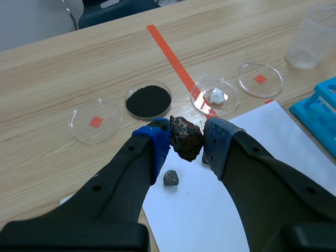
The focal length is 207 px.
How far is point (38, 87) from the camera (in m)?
0.419
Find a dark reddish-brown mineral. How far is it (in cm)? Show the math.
Position in the image: (185, 137)
Endpoints: (186, 119), (187, 160)
Size in pixels = √((187 − 186)² + (160 − 119)²) = 41 px
Physical size ≈ 2.9 cm
Depth = focal length × physical size / size in pixels = 207 × 2.9 / 41 = 14.6 cm
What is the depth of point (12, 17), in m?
0.946
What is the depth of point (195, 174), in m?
0.319
